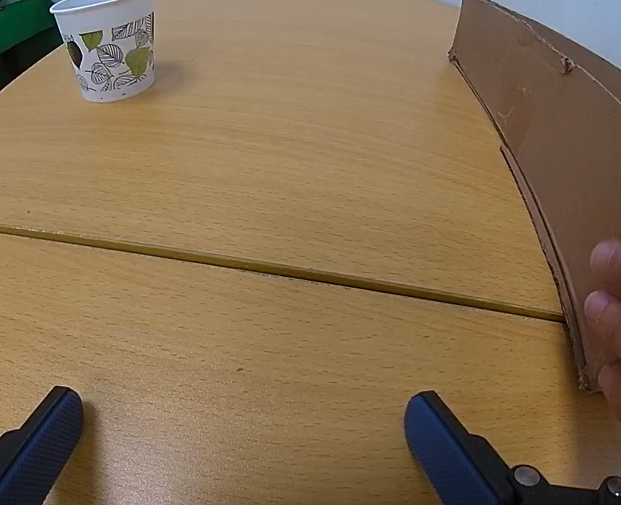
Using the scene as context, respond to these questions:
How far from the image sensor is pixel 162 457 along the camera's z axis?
91mm

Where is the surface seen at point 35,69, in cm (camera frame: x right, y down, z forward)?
(-23.6, -17.3, 25.0)

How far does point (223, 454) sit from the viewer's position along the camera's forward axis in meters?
0.095

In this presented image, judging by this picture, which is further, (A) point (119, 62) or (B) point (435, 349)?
(A) point (119, 62)

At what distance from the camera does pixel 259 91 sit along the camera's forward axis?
0.229 metres

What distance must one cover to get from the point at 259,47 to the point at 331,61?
2.44 inches

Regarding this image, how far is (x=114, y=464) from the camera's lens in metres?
0.086

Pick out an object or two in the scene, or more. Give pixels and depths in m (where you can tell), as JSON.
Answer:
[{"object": "cardboard box", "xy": [569, 157]}, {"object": "paper cup", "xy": [109, 44], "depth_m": 0.178}]

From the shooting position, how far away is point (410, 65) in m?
0.306

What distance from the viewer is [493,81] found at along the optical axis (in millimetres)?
242

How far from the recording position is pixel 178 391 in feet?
0.343

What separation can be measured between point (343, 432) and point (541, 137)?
184mm

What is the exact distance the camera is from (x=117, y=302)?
120 millimetres

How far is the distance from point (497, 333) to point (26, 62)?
1.016 metres

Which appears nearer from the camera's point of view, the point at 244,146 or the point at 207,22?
the point at 244,146

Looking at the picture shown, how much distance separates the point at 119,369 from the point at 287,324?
0.187ft

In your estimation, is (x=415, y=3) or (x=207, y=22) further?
(x=415, y=3)

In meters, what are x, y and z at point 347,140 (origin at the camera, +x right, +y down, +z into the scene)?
(0.021, -0.060, 0.202)
